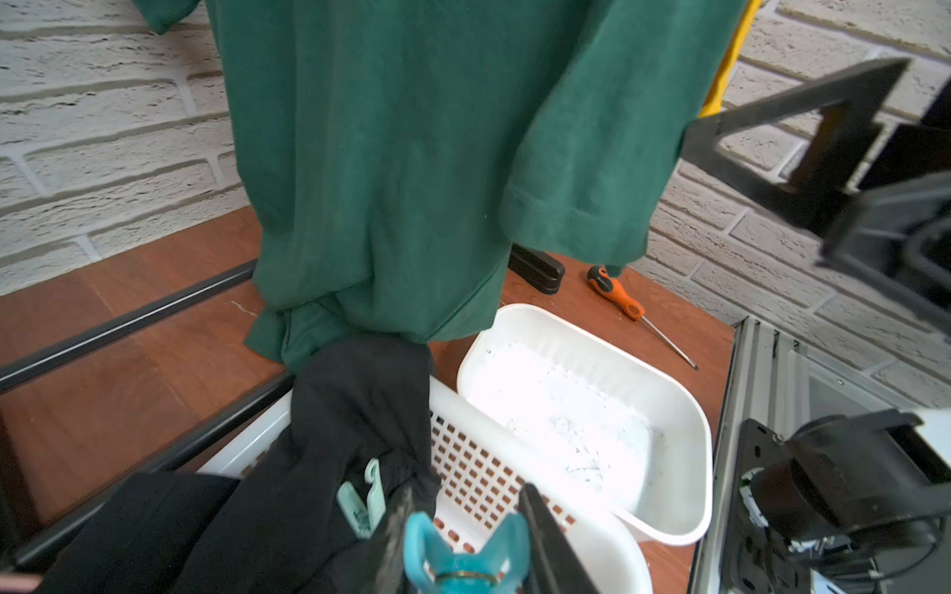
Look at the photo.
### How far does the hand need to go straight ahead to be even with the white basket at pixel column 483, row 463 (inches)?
Close to 4.7 inches.

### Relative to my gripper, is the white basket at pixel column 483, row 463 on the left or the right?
Right, as far as I can tell.

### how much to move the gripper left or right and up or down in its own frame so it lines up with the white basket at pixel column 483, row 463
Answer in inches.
Move the gripper 0.5 inches right and 5.2 inches down.

